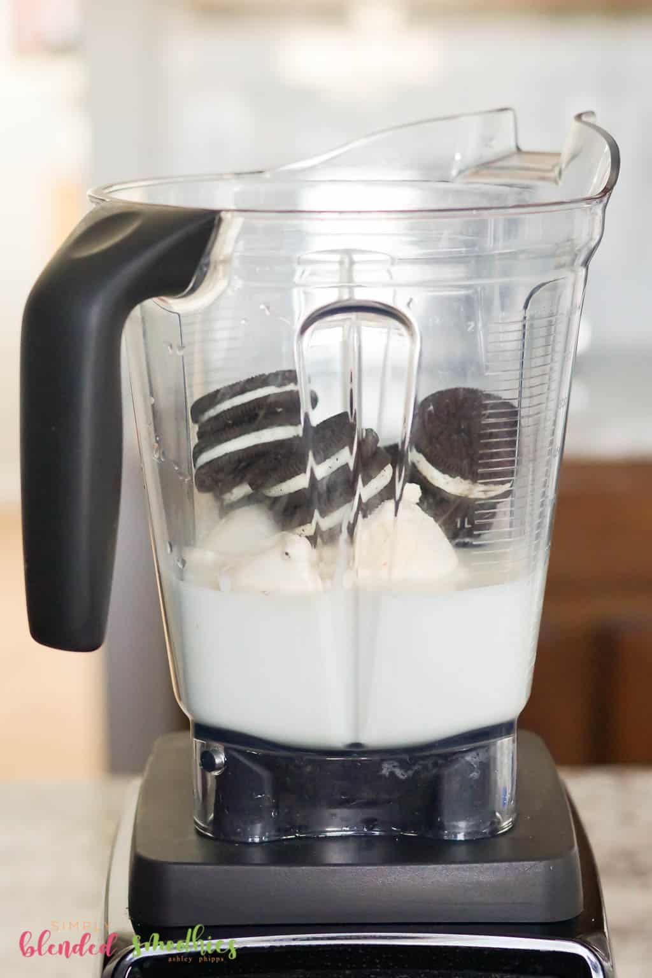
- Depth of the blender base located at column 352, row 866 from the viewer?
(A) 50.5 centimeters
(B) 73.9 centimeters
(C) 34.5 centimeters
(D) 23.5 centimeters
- B
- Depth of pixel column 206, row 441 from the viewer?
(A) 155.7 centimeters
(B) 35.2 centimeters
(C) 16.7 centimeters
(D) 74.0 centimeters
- D
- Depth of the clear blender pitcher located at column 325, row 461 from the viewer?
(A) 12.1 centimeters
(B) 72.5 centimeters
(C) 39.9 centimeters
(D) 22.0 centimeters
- B
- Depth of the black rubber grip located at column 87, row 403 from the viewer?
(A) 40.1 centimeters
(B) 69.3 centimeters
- B
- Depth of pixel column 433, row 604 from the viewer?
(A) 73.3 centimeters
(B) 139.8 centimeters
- A
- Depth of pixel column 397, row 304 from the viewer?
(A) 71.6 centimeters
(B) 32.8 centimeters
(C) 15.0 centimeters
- A
